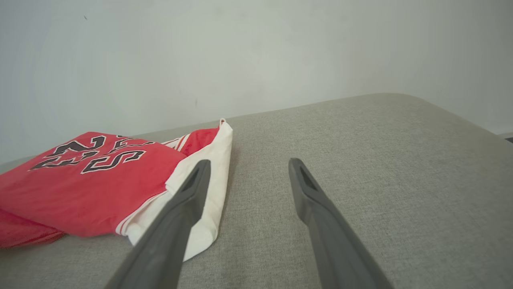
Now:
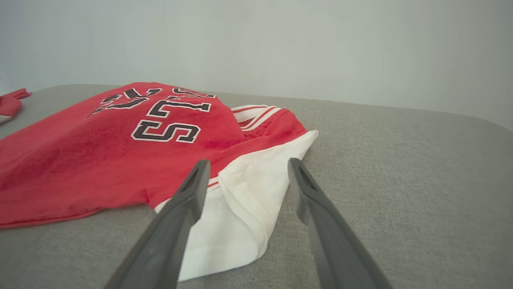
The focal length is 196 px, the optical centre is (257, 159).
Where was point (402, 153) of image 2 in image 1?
[302, 148]
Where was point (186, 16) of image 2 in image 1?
[104, 68]
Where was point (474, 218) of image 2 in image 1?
[359, 191]
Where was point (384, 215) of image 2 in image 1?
[276, 213]
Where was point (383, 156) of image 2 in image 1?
[283, 155]
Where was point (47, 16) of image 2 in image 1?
out of view
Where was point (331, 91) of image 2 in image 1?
[259, 103]
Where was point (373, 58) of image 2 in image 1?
[285, 66]
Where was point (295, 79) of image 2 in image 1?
[224, 101]
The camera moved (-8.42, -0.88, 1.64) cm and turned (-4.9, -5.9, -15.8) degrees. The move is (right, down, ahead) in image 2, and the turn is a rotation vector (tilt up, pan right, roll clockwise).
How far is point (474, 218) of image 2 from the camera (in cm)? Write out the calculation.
Match in image 1: (359, 191)
Lens distortion: too large to triangulate
Depth ≈ 16.2 cm
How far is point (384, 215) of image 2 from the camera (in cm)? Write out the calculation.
Match in image 1: (276, 213)
Lens distortion: small
Without the rotation = (276, 213) rotated by (4.9, 5.9, 15.8) degrees = (283, 202)
Parallax in x = 283 − 384 = -101 px
Pixels from centre = 283 − 257 = 26 px
Depth = (focal length × move right − pixels from centre × move ahead) ÷ parallax = (196 × (-8.42) − 26 × 1.64) ÷ (-101) = (-1650.32 − 42.64) ÷ (-101) = -1692.96 ÷ (-101) = 16.8 cm
